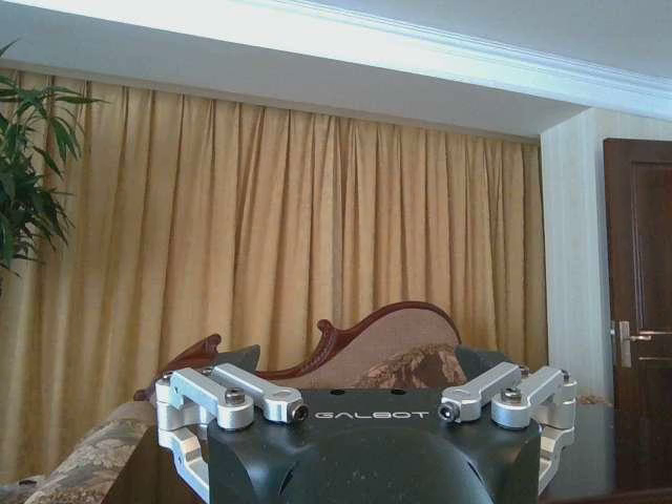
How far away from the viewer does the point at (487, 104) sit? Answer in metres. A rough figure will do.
2.49 metres, roughly.
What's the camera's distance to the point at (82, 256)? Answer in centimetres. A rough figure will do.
Estimated at 237 centimetres.
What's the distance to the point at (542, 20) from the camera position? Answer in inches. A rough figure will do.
81 inches or so.
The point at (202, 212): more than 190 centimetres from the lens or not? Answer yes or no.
yes
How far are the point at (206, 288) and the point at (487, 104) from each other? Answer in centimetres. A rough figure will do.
Just about 205 centimetres.
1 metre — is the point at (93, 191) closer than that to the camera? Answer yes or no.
no
